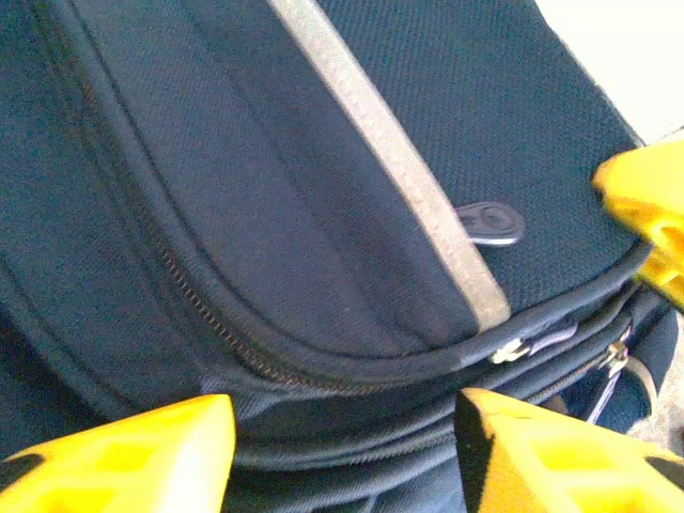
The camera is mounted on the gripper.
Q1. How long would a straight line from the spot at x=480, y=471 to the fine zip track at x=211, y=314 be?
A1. About 0.066 m.

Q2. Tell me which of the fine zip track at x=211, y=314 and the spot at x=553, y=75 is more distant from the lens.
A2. I think the spot at x=553, y=75.

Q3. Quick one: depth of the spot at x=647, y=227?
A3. 0.127 m, roughly.

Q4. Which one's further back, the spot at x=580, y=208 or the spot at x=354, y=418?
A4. It would be the spot at x=580, y=208.

